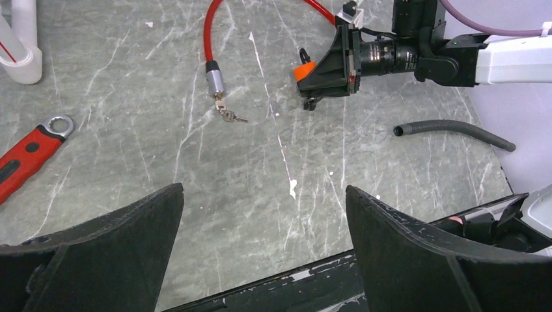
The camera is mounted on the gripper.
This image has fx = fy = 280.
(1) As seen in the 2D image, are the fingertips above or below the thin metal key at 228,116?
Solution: Below.
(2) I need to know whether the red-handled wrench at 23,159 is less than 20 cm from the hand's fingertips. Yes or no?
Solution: No.
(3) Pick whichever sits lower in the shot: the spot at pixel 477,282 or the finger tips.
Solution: The spot at pixel 477,282.
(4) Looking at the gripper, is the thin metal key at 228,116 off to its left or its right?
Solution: left
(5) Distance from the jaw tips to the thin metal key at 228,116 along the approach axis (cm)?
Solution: 26.1
